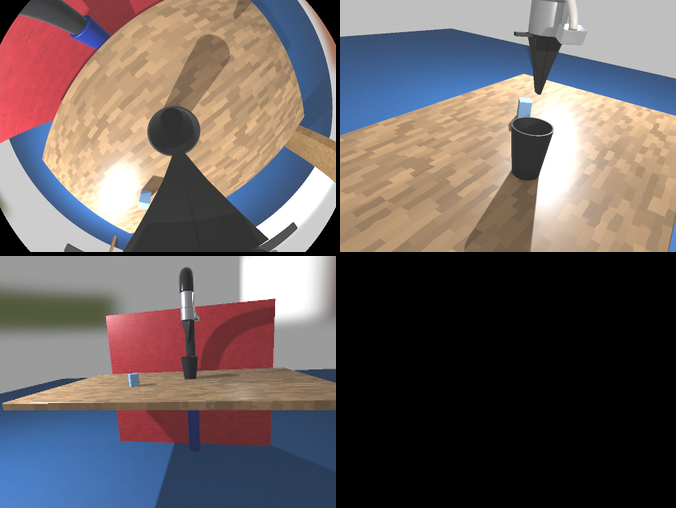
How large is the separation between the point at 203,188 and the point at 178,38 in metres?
0.32

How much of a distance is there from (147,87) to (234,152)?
0.33 metres

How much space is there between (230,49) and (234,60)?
0.03 m

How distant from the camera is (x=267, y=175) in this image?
117.9cm

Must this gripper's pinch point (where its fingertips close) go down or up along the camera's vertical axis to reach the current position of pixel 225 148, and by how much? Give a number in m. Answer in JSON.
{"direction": "down", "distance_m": 0.038}

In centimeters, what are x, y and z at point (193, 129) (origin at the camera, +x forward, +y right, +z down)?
(20.8, 4.7, 0.6)

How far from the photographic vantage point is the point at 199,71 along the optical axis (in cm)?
26.1

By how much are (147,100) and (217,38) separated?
260mm

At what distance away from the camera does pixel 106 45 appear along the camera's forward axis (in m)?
0.24

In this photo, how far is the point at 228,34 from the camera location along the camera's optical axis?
22.7 centimetres

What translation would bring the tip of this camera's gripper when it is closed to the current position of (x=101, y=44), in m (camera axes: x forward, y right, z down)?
(0.198, -0.269, -0.343)

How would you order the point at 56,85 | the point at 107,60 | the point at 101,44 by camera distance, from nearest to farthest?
1. the point at 107,60
2. the point at 101,44
3. the point at 56,85

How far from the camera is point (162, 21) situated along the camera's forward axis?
22.1 cm

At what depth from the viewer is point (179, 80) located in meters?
0.27

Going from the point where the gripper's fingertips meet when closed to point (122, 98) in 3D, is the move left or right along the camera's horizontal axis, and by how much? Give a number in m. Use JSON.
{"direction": "left", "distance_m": 0.128}

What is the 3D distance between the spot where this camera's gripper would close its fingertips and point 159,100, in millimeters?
189

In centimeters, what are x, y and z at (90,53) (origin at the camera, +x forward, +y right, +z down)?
(43.4, -41.1, -38.6)

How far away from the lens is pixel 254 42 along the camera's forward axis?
226 mm

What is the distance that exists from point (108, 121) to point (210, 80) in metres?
0.30

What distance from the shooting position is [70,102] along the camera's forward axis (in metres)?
0.28

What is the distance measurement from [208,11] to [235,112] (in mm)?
318

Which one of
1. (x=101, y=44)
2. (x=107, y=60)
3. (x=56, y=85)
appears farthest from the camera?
(x=56, y=85)

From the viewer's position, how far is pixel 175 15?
0.21 meters

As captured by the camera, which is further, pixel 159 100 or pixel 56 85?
pixel 56 85

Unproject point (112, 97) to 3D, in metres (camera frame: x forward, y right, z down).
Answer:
(0.277, -0.147, -0.077)
